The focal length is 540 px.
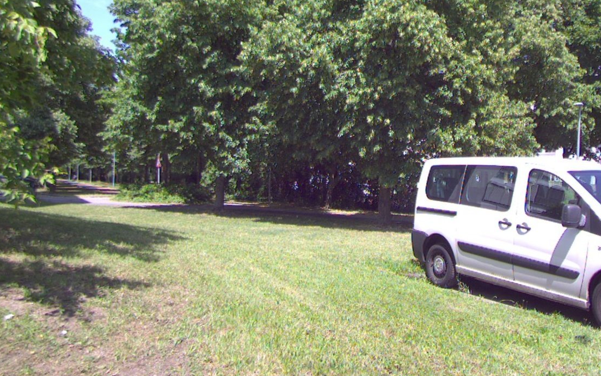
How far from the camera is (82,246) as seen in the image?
20.9 feet

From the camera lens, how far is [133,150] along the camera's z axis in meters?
55.6

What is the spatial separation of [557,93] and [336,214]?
32.0 feet

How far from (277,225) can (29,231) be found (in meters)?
8.66

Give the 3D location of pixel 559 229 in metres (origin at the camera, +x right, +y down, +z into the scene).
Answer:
(2.99, 0.46, 6.00)

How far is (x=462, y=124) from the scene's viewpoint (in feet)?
46.6

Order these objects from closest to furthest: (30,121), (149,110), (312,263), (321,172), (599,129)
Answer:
(312,263) → (149,110) → (599,129) → (321,172) → (30,121)

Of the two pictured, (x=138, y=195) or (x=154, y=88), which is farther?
(x=138, y=195)

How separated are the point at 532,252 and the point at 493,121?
28.8 feet

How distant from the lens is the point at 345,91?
48.4ft

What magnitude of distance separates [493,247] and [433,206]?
1.39 m

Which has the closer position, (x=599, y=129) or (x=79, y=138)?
(x=599, y=129)

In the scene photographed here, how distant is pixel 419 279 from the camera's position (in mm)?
7258

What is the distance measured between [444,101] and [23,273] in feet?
43.6

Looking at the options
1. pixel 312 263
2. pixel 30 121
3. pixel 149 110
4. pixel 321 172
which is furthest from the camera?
pixel 30 121

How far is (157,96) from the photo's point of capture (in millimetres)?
19914

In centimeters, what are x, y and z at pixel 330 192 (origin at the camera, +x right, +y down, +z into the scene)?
(175, 26, 3011)

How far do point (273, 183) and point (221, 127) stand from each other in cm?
1722

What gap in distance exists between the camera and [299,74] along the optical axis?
15.2 m

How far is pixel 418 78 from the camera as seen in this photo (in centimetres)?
1555

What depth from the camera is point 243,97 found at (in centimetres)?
1900

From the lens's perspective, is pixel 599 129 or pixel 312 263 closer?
pixel 312 263

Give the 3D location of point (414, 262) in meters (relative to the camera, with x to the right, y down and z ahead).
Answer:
(1.87, 1.17, 8.69)
